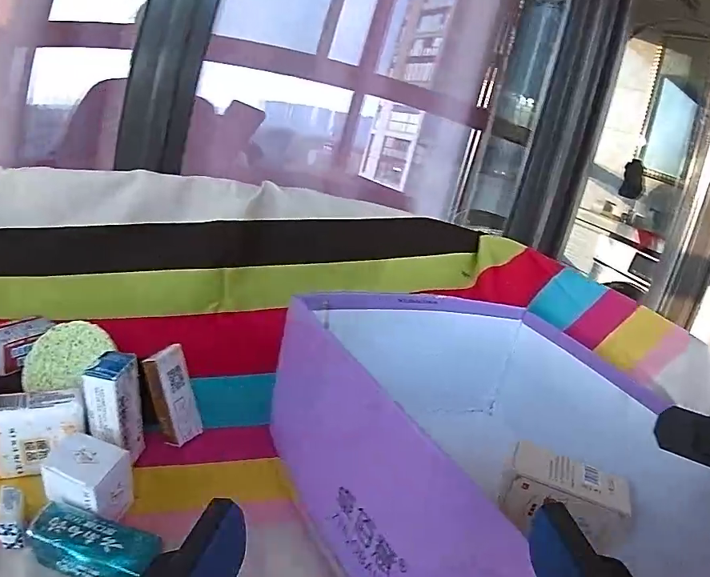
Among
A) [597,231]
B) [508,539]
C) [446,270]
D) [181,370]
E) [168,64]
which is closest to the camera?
[508,539]

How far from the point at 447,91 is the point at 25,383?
57.3 cm

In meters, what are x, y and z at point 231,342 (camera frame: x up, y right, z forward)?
(-0.045, -0.109, 0.428)

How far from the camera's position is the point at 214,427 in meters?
0.349

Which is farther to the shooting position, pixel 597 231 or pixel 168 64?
pixel 597 231

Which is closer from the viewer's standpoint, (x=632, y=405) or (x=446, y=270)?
(x=632, y=405)

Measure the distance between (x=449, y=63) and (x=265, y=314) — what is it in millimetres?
404

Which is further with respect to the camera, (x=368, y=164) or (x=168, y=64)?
(x=368, y=164)

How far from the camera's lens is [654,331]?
1.228 feet

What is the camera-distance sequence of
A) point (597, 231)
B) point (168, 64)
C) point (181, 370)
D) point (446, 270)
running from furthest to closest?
1. point (597, 231)
2. point (446, 270)
3. point (168, 64)
4. point (181, 370)

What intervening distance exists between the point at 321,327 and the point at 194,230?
7.91 inches

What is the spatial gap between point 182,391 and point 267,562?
0.136 meters

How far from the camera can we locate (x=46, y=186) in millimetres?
366

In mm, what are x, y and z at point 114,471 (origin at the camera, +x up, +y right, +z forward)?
(-92, -131, 230)

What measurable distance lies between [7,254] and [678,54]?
2.769 metres

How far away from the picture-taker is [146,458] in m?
0.296

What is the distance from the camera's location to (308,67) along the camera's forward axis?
1.654 ft

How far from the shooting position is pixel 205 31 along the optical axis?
406mm

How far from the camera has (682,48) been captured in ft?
6.069

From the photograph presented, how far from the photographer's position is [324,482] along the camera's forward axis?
26.8 cm

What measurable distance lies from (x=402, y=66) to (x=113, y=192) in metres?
0.364

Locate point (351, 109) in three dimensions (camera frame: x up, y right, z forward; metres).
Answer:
(0.211, -0.006, 0.554)

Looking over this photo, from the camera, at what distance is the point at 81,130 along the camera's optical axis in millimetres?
413
